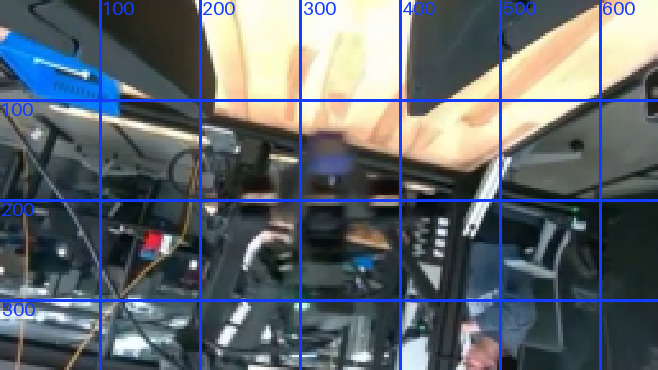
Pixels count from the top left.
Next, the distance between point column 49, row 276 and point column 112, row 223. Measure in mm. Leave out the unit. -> 752
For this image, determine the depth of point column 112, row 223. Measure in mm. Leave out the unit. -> 4183
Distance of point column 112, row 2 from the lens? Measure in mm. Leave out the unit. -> 69
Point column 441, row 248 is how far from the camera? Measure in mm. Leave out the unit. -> 827
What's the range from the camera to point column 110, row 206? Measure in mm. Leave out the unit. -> 4412
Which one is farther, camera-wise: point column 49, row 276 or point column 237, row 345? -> point column 49, row 276
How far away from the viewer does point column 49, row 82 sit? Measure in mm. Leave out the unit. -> 656
